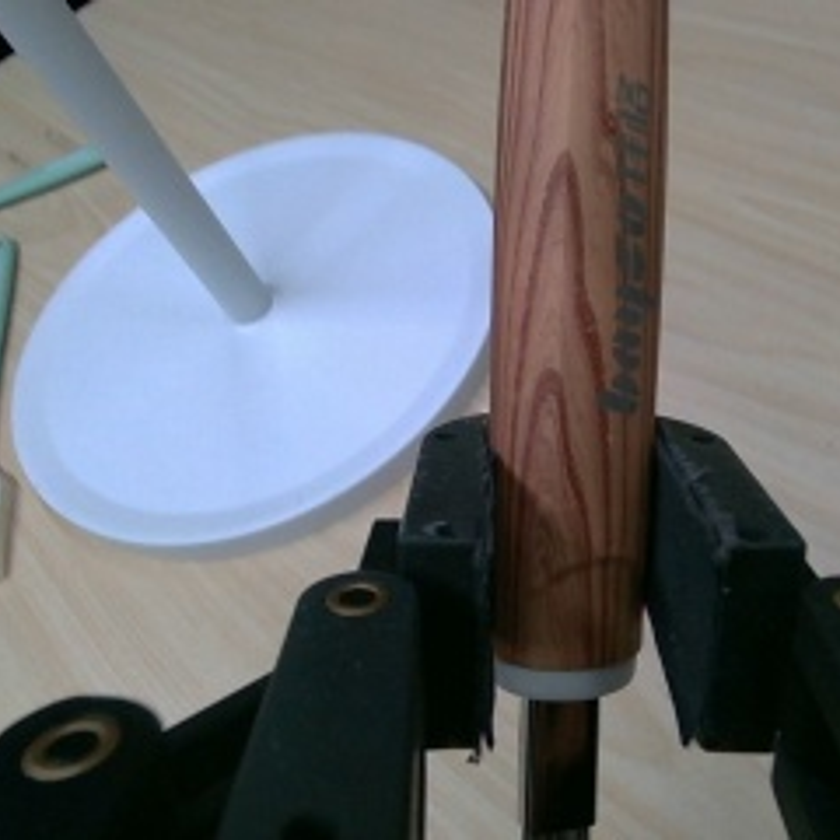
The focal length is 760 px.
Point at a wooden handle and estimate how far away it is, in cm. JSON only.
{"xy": [579, 204], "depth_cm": 8.7}
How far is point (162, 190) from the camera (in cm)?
24.6
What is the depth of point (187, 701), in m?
0.231
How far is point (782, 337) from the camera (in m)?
0.251
